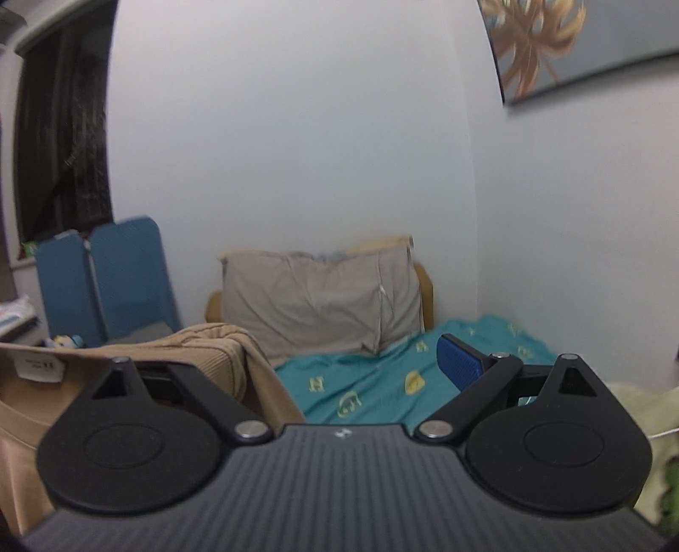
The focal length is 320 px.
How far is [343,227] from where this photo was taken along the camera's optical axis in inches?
46.14

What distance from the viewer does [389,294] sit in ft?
3.404

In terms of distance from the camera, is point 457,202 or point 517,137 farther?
point 457,202

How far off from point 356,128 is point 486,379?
1171mm

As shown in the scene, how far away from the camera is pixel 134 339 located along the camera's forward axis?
41.40 inches

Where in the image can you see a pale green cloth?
(642, 405)

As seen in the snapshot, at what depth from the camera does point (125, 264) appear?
1.086 meters

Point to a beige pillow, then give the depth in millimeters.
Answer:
(314, 306), 995 millimeters

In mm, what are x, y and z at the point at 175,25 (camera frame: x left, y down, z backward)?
(745, -1051, -937)

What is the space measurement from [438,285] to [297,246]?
57.7 centimetres

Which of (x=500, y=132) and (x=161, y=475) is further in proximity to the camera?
(x=500, y=132)

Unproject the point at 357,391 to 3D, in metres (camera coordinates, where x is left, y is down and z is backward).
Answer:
(-0.031, 0.318, -0.752)

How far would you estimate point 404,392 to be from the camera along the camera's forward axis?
0.741 m

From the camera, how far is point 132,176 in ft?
3.495

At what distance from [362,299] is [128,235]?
973 millimetres

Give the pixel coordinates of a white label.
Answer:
(38,367)

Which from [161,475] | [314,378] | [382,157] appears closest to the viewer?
[161,475]

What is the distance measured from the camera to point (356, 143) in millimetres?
1123

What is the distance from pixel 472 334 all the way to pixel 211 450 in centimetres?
106.3

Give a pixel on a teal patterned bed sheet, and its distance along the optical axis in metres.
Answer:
(382, 382), 0.788 metres

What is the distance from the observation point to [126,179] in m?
1.065
